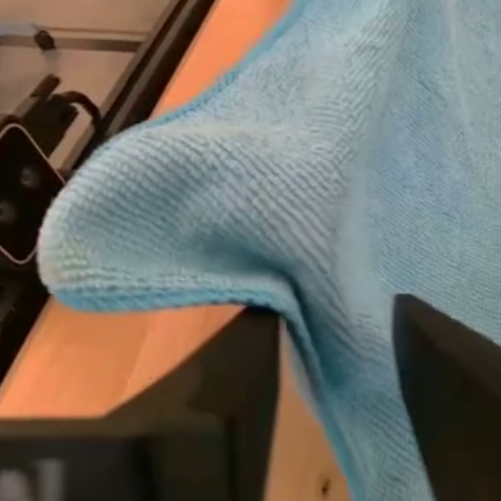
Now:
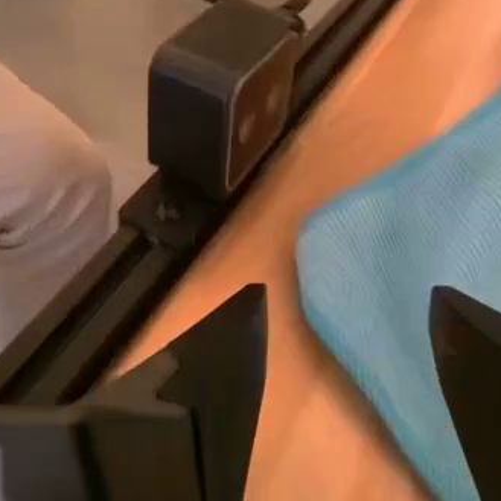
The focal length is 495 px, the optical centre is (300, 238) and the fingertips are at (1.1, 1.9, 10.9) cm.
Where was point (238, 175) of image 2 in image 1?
[28, 251]
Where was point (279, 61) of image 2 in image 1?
[15, 149]
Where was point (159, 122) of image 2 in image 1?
out of view
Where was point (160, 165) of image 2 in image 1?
out of view
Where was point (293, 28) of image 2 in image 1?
[12, 119]
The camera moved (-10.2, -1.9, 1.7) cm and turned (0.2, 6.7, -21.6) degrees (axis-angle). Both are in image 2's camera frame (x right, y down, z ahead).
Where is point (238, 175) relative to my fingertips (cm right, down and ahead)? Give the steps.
Match in image 1: (28, 251)
Lens distortion: small
With the camera's turn undone = (28, 251) rotated by (-0.2, -6.7, 21.6) degrees = (-36, 134)
Parallax in x = -36 - 238 = -274 px
Pixels from centre = -36 - 300 = -336 px
Depth = (focal length * move right - pixels from centre * move ahead) / parallax = (495 * (-10.2) - (-336) * 1.7) / (-274) = (-5049 - (-571.2)) / (-274) = -4477.8 / (-274) = 16.3 cm
Right of the camera = (x - centre x) * depth / focal length = (238 - 300) * 16.3 / 495 = -2.0 cm
Down from the camera = (y - centre y) * depth / focal length = (175 - 238) * 16.3 / 495 = -2.1 cm
Offset = (right, down, depth) - fingertips = (-2.0, -2.1, 16.3) - (1.1, 1.9, 10.9) = (-3.1, -4.0, 5.4) cm
Between the fingers? no
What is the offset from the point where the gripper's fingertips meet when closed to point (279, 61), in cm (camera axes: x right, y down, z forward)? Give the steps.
Match in image 1: (15, 149)
Lens distortion: small
With the camera's turn undone = (15, 149) rotated by (-0.2, -6.7, 21.6) degrees = (-8, 27)
Parallax in x = -8 - 279 = -287 px
Pixels from centre = -8 - 300 = -308 px
Depth = (focal length * move right - pixels from centre * move ahead) / parallax = (495 * (-10.2) - (-308) * 1.7) / (-287) = (-5049 - (-523.6)) / (-287) = -4525.4 / (-287) = 15.8 cm
Right of the camera = (x - centre x) * depth / focal length = (279 - 300) * 15.8 / 495 = -0.7 cm
Down from the camera = (y - centre y) * depth / focal length = (61 - 238) * 15.8 / 495 = -5.6 cm
Offset = (right, down, depth) - fingertips = (-0.7, -5.6, 15.8) - (1.1, 1.9, 10.9) = (-1.8, -7.5, 4.9) cm
Between the fingers? no
